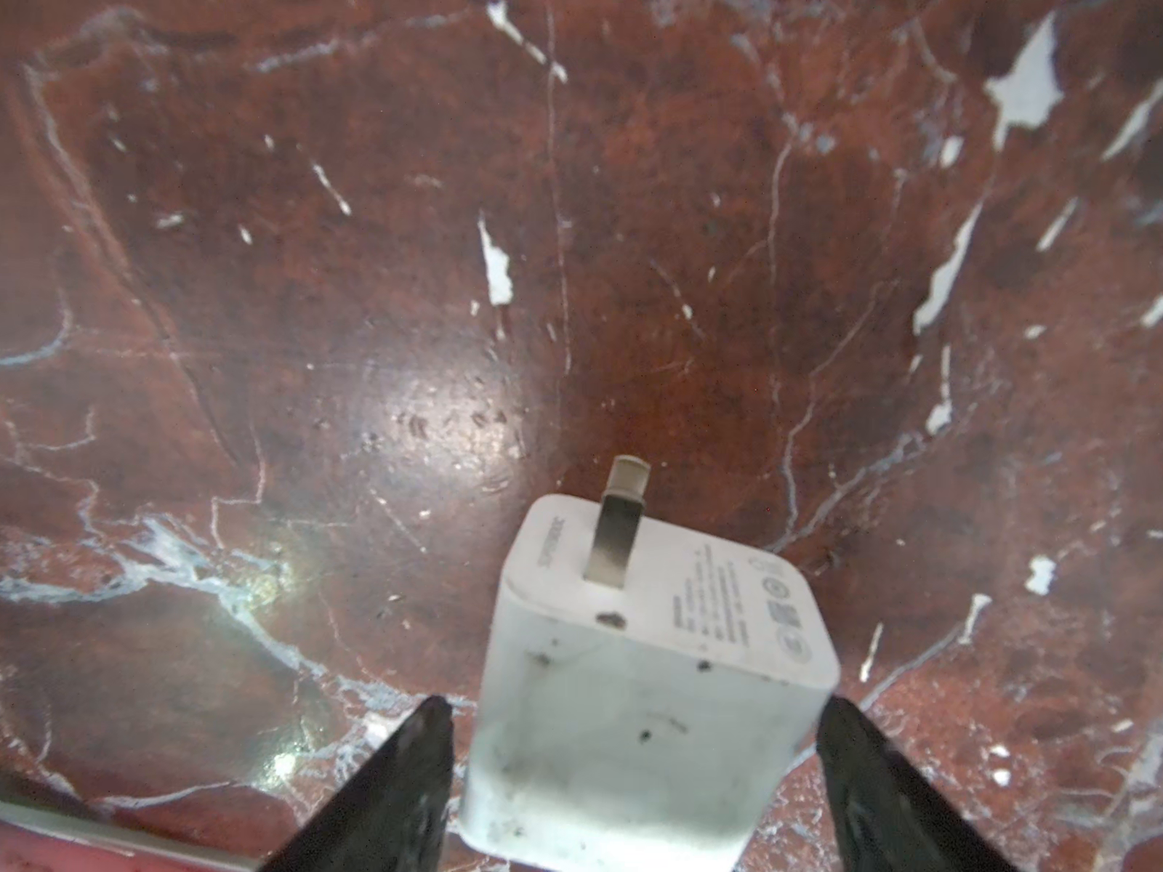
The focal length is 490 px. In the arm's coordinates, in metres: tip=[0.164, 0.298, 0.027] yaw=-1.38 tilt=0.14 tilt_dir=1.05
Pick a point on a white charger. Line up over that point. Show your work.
White charger: pixel (664, 670)
Where the gripper would land: (624, 720)
Offset right in the image: about 0.007 m
Offset up in the image: about 0.025 m
Image right, in the arm's axes = (cos(yaw), sin(yaw)) = (cos(-1.38), sin(-1.38)) = (0.190, -0.982)
Image up, in the arm's axes = (-sin(yaw), cos(yaw)) = (0.982, 0.190)
Move = offset right * image right + offset up * image up = 0.007 * (0.190, -0.982) + 0.025 * (0.982, 0.190) = (0.026, -0.002) m
Goal = tip + move = (0.164, 0.298) + (0.026, -0.002) = (0.190, 0.296) m
Length of the move = sqrt(0.026^2 + (-0.002)^2) = 0.026 m
Lined up to begin with (within 0.02 m)? 0.026 >= 0.02, so no
